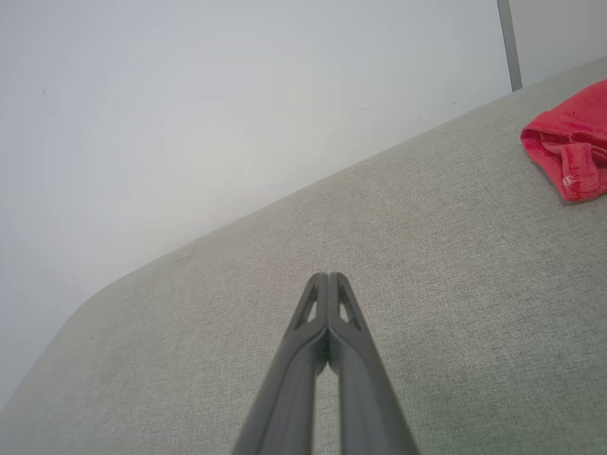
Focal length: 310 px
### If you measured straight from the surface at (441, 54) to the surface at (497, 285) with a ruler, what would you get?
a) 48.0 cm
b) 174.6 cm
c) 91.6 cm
a

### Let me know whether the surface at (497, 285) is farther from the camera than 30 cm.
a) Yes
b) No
b

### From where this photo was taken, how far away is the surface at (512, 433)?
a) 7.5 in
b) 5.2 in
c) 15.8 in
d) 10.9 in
b

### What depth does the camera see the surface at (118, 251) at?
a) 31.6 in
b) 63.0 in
a

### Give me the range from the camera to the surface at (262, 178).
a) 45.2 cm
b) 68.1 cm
b

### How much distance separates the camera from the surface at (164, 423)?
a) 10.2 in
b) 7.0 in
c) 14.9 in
a

